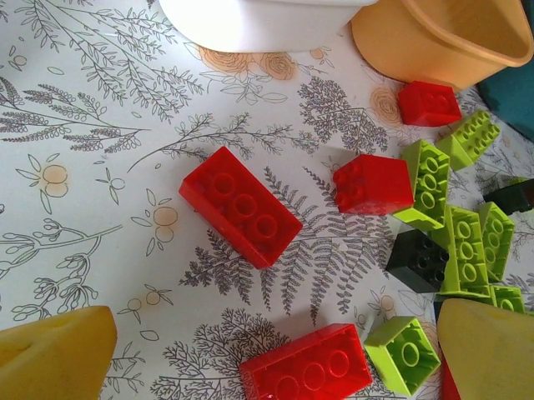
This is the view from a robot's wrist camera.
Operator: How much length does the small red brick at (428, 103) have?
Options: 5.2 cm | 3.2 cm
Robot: 5.2 cm
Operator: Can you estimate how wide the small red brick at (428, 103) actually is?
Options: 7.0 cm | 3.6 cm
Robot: 3.6 cm
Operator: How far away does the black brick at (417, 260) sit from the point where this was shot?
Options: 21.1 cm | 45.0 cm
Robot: 21.1 cm
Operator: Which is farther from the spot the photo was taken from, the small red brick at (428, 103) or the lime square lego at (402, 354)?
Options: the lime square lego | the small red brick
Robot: the small red brick
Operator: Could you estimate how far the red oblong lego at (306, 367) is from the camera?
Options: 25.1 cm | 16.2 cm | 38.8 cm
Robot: 16.2 cm
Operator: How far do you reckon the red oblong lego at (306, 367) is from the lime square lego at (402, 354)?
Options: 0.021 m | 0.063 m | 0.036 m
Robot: 0.063 m
